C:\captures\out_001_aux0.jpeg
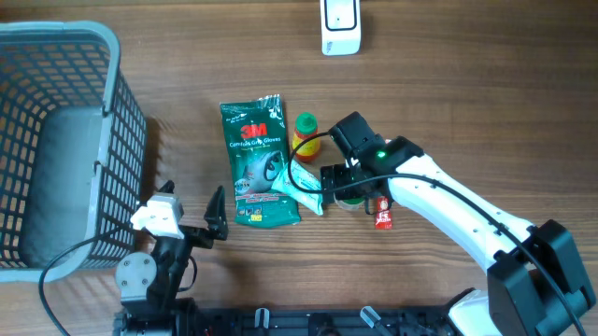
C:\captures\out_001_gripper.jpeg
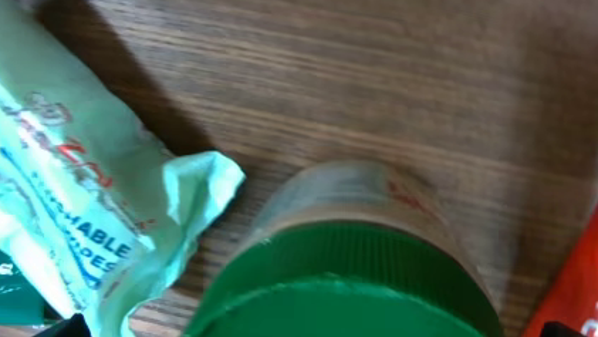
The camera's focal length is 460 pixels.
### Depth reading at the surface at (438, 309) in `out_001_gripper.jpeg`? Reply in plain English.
The distance between the camera and the surface at (438, 309) in `out_001_gripper.jpeg` comes out to 0.064m.

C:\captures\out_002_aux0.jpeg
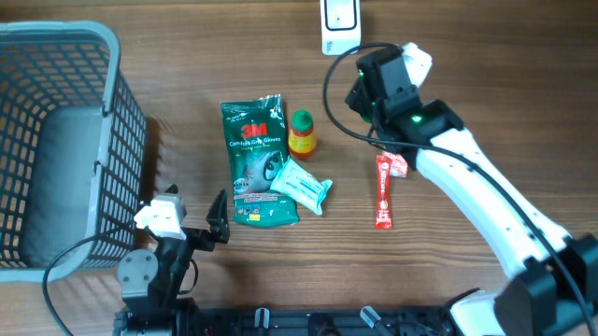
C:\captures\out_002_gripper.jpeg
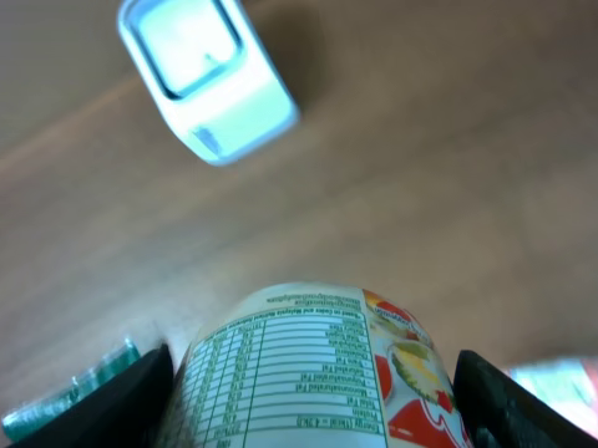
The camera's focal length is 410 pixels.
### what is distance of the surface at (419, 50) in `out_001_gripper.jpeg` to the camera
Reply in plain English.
Relative to the camera, the surface at (419, 50) in `out_001_gripper.jpeg` sits at a depth of 0.139m.

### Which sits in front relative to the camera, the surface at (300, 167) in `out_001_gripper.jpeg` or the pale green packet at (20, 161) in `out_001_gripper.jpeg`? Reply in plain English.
The nearer to the camera, of the surface at (300, 167) in `out_001_gripper.jpeg` and the pale green packet at (20, 161) in `out_001_gripper.jpeg`, is the pale green packet at (20, 161) in `out_001_gripper.jpeg`.

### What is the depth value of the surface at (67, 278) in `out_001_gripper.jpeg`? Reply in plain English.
The estimated depth of the surface at (67, 278) in `out_001_gripper.jpeg` from the camera is 0.134m.

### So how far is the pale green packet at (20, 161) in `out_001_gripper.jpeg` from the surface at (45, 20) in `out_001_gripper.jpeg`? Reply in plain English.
The actual distance between the pale green packet at (20, 161) in `out_001_gripper.jpeg` and the surface at (45, 20) in `out_001_gripper.jpeg` is close to 0.057m.

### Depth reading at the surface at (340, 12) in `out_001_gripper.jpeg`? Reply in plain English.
Relative to the camera, the surface at (340, 12) in `out_001_gripper.jpeg` sits at a depth of 0.140m.

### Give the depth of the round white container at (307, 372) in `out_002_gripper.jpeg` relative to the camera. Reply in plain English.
The depth at the round white container at (307, 372) in `out_002_gripper.jpeg` is 0.069m.

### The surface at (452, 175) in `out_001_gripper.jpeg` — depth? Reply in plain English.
From the look of it, the surface at (452, 175) in `out_001_gripper.jpeg` is 0.146m from the camera.

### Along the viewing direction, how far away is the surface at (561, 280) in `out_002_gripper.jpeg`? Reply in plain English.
The surface at (561, 280) in `out_002_gripper.jpeg` is at a depth of 0.245m.

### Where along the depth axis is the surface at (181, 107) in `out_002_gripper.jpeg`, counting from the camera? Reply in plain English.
The range from the camera to the surface at (181, 107) in `out_002_gripper.jpeg` is 0.306m.

